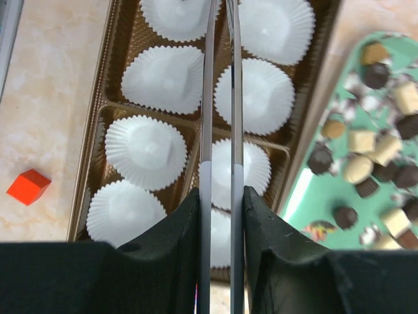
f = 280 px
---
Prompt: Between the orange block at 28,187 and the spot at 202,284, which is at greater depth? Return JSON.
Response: {"value": "orange block at 28,187"}

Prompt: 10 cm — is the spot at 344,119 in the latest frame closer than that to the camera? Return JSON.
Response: {"value": false}

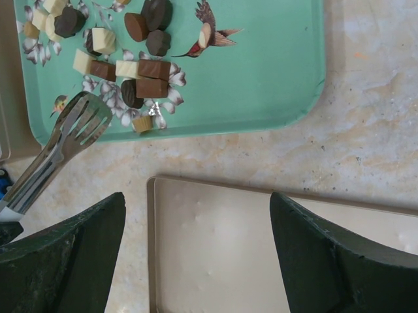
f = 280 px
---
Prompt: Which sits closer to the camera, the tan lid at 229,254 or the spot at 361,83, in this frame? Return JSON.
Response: {"value": "spot at 361,83"}

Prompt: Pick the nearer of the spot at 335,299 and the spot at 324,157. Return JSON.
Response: {"value": "spot at 335,299"}

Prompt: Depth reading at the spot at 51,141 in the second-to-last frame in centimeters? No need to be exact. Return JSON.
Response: {"value_cm": 31}

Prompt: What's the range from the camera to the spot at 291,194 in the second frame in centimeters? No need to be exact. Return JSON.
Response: {"value_cm": 27}

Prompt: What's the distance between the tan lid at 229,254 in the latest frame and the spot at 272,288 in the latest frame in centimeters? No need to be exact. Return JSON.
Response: {"value_cm": 6}

